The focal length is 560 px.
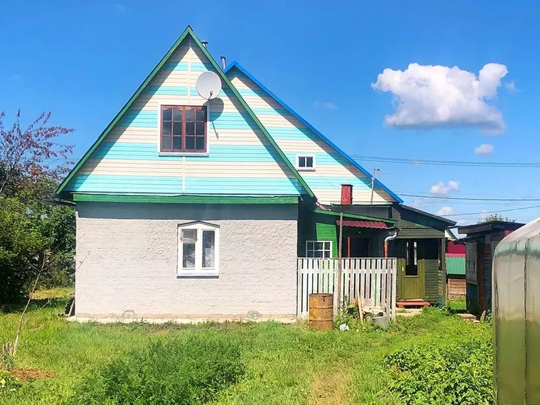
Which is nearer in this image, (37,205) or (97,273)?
(97,273)

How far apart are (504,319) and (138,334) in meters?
9.22

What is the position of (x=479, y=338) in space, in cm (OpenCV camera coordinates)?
(330, 215, 887)

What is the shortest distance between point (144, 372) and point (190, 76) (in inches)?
330

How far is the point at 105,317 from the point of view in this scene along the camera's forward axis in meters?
13.0

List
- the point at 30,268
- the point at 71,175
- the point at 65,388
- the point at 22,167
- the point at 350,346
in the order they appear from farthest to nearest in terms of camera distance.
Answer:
the point at 22,167, the point at 30,268, the point at 71,175, the point at 350,346, the point at 65,388

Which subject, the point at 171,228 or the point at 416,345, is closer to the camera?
the point at 416,345

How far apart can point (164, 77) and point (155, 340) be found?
20.7 ft

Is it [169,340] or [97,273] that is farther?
[97,273]

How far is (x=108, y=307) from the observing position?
13.0 metres

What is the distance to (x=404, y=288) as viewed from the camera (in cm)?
1864

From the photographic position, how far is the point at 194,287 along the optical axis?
13102 millimetres

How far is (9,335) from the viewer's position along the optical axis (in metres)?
11.0

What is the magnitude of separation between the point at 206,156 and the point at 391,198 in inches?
317

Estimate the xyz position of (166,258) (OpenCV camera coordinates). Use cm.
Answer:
(-241, 129, 1306)

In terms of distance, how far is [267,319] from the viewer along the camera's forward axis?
13.1m

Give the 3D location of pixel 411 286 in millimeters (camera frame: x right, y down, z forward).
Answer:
(4695, 2772, 18656)

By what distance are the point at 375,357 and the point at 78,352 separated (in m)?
4.92

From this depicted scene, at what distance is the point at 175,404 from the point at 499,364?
3.98 m

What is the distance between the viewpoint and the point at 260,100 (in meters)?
19.3

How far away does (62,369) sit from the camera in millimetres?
8328

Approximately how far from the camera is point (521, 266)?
3.13m

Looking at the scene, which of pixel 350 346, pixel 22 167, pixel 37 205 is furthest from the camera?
pixel 22 167
